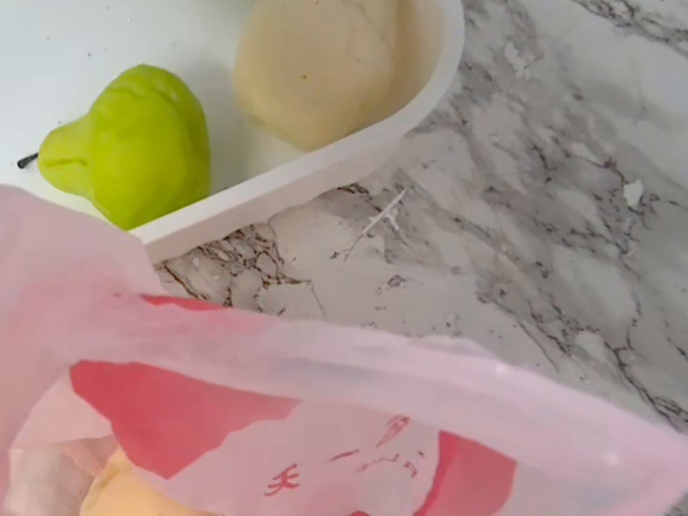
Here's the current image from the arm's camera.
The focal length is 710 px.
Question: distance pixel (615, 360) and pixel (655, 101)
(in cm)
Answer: Approx. 12 cm

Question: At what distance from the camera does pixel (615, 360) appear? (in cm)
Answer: Approx. 37 cm

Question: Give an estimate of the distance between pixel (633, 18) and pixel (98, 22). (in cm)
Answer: Approx. 28 cm

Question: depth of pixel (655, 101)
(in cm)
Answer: Approx. 42 cm

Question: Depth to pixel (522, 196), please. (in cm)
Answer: Approx. 39 cm

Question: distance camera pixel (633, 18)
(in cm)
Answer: Approx. 43 cm

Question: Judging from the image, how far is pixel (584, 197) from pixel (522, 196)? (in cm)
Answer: Approx. 3 cm

